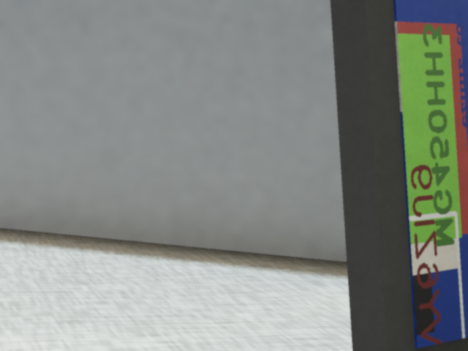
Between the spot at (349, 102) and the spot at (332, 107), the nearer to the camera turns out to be the spot at (349, 102).
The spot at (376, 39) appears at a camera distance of 30 cm.
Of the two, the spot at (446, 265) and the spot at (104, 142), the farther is the spot at (104, 142).
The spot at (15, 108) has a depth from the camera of 66 cm.
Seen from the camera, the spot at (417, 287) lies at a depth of 31 cm.
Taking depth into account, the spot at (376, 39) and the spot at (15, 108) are 38 cm apart.
